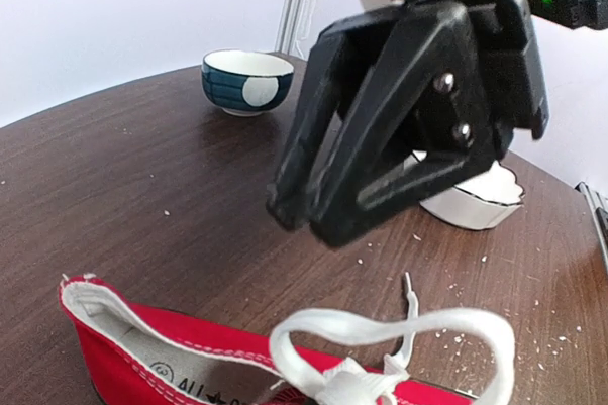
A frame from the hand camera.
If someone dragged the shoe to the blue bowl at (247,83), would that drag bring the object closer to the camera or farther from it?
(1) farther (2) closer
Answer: (1) farther
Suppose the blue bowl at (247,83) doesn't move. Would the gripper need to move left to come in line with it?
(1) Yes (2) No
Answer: (1) Yes
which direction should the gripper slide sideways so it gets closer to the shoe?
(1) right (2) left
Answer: (2) left
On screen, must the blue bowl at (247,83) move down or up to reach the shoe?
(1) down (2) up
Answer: (1) down
